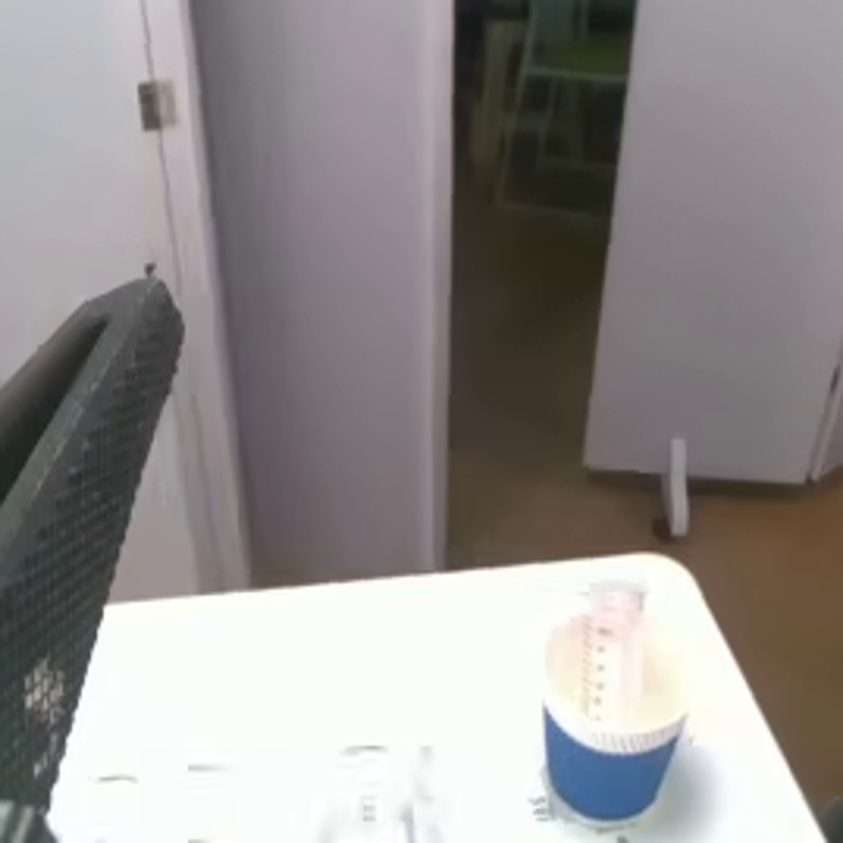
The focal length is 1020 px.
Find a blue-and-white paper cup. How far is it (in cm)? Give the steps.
Position in the image: (609, 665)
Opposite edges: (615, 584), (615, 822)
Size in pixels = 822 − 584 = 238 px
True size ≈ 11.6 cm
Distance = focal length × true size / size in pixels = 1020 × 11.6 / 238 = 49.7 cm
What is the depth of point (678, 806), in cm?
51.7
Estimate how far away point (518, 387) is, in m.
2.096
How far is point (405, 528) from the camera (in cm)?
139.4
